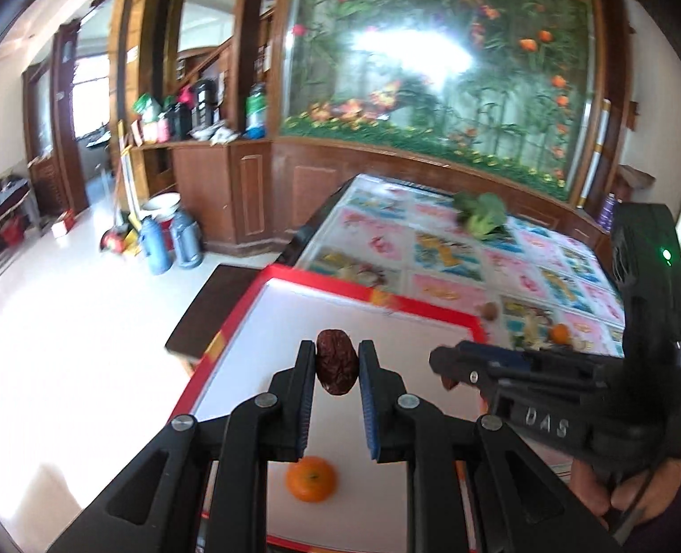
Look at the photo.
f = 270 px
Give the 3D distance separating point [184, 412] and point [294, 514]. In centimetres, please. 11.3cm
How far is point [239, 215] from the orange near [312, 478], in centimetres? 153.2cm
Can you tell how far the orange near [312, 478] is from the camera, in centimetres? 13.7cm
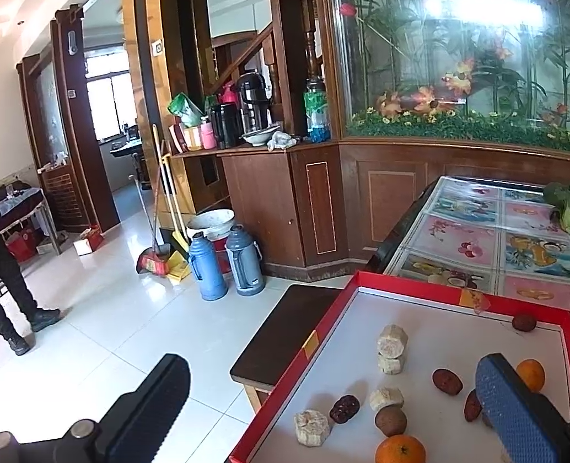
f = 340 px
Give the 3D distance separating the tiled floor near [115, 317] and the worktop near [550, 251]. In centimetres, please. 203.0cm
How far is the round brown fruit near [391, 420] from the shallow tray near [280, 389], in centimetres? 9.2cm
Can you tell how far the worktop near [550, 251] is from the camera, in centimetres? 41.7cm
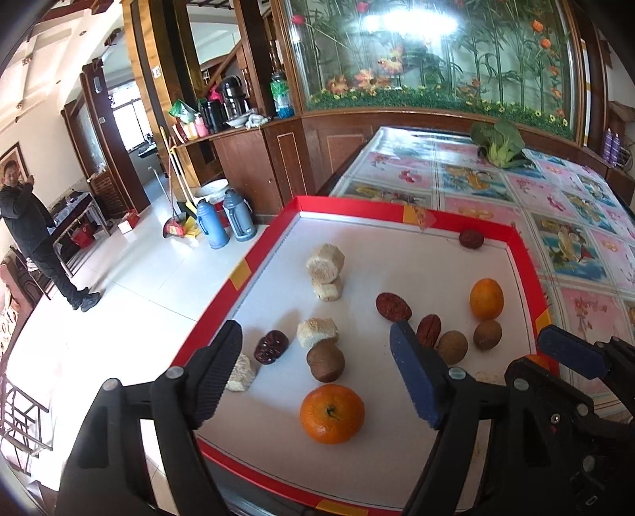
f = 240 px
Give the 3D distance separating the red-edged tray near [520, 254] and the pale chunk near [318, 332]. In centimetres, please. 21.3cm
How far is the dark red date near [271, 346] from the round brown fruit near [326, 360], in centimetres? 3.9cm
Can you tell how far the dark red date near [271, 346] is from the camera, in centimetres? 15.4cm
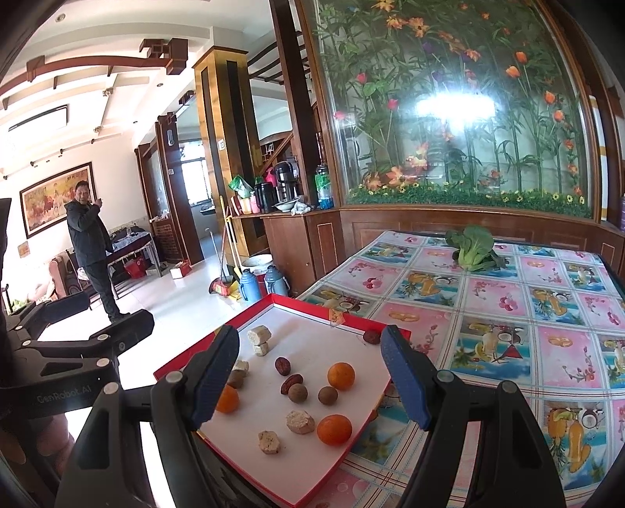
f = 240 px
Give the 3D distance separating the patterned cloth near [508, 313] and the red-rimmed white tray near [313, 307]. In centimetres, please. 34.4cm
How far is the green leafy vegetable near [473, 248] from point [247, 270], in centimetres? 160.4cm
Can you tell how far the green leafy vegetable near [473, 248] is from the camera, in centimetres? 44.2cm
